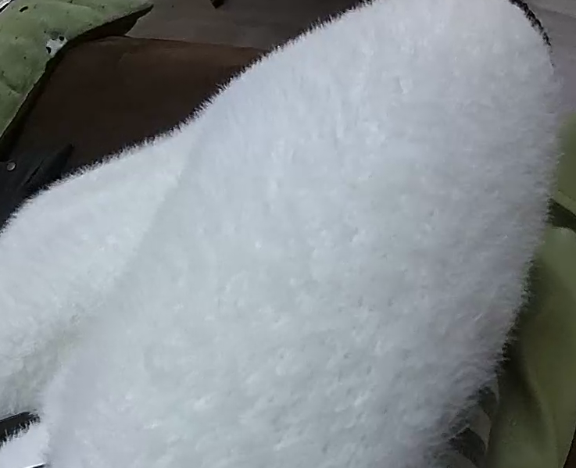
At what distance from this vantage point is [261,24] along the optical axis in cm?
122.3

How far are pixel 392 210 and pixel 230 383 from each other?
0.035 metres

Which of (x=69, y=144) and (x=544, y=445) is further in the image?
(x=69, y=144)

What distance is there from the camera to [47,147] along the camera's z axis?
57.9 cm

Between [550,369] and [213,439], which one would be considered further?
[550,369]

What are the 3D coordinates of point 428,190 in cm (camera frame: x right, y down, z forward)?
(2.3, -0.7, 7.5)

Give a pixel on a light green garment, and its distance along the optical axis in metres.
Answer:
(548, 376), 0.163 metres

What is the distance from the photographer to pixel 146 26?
1624 millimetres

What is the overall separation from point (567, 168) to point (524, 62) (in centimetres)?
11.4

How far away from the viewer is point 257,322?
0.221 feet

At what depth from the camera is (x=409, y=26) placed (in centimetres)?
9.2

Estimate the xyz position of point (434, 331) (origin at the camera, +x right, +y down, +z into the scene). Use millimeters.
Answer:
(22, 14, 67)

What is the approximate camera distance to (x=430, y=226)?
73mm

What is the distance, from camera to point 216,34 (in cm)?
132.5

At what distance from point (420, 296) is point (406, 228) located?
1.0cm

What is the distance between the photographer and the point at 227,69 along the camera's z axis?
42.9cm

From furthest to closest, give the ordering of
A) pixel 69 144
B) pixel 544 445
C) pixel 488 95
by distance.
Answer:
1. pixel 69 144
2. pixel 544 445
3. pixel 488 95

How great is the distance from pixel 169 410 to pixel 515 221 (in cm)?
6.7
